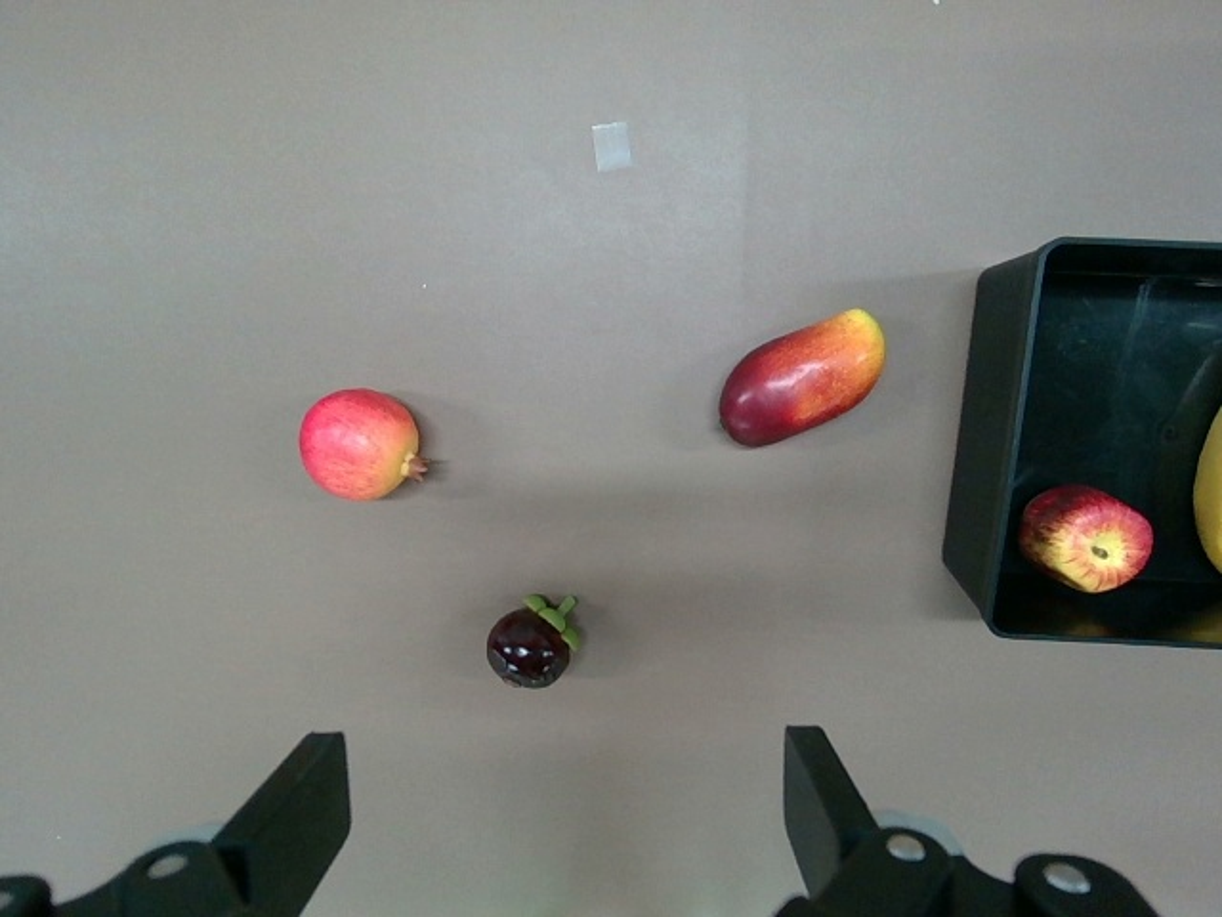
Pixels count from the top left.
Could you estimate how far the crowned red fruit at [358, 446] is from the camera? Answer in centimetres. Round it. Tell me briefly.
The crowned red fruit at [358, 446] sits about 48 cm away.
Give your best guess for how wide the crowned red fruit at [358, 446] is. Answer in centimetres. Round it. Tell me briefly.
I'd say 8 cm.
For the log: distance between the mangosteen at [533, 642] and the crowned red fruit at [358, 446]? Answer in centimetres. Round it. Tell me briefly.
Straight line: 18 cm.
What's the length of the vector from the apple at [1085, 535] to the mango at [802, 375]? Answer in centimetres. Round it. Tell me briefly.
I'd say 22 cm.
